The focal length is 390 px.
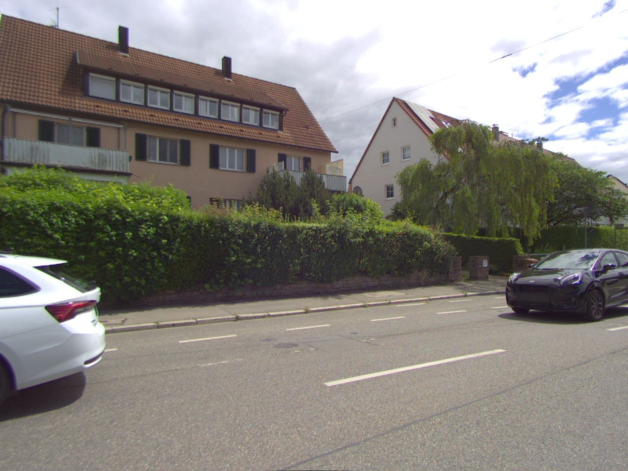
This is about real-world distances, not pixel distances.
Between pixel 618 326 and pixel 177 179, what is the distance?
1876cm

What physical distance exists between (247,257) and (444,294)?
6441mm

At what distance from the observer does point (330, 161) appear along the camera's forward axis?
23.9m

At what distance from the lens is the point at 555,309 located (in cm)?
943

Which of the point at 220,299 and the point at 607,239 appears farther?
the point at 607,239

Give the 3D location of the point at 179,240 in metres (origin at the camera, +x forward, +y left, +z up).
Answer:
(9.68, 3.37, -0.11)

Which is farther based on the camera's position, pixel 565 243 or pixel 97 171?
pixel 565 243

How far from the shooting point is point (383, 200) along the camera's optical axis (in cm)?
3433

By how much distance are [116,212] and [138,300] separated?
2127mm

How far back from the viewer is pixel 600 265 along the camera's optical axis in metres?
8.73

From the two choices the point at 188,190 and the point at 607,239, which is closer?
the point at 188,190

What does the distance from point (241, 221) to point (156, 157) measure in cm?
1171

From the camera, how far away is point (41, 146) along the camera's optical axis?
49.1ft

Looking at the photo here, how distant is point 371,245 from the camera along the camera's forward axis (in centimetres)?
1302

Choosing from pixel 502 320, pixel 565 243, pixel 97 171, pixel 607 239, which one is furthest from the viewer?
pixel 607 239

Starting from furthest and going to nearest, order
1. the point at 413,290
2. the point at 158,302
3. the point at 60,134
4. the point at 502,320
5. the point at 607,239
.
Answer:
the point at 607,239 → the point at 60,134 → the point at 413,290 → the point at 158,302 → the point at 502,320

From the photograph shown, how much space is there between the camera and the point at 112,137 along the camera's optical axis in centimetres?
1852

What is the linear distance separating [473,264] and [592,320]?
9101mm

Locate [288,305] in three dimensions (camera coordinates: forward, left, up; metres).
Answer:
(9.80, 0.65, -1.72)

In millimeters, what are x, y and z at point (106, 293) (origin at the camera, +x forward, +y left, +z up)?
(3922, 2105, -563)

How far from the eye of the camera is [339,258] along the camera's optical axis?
40.7 feet

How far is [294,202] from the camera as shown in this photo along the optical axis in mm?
16328

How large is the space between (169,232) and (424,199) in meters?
14.8
